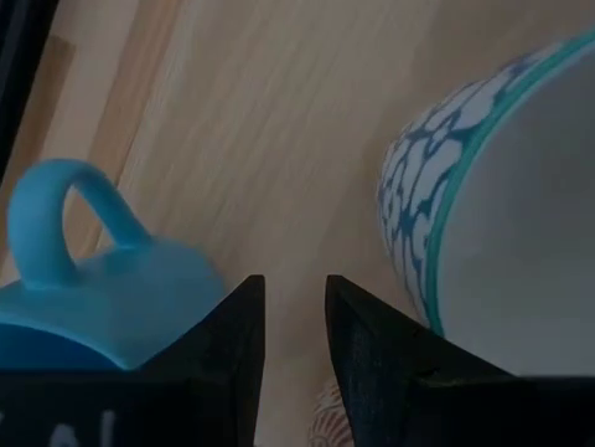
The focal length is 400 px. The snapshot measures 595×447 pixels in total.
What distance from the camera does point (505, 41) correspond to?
153 millimetres

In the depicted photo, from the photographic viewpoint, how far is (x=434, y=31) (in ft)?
0.503

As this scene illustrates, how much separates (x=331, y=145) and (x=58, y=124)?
0.402 feet

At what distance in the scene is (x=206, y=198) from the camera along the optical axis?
6.56 inches

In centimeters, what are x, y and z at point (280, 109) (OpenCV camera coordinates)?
(-0.7, -4.5, 15.9)

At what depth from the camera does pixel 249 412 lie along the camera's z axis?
75 millimetres

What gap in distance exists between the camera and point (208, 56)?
159 mm

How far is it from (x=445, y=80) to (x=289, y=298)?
4.16 inches

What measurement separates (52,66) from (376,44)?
140 mm

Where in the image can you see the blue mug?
(52,309)

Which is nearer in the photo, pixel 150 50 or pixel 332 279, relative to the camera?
pixel 332 279

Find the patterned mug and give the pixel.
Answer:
(537,198)

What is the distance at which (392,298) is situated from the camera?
0.172 m

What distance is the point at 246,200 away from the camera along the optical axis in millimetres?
165

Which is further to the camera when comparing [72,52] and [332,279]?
[72,52]

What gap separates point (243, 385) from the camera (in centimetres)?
6.6

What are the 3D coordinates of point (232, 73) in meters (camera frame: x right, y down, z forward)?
(-0.026, -0.060, 0.159)

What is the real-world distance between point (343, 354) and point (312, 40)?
0.391 ft
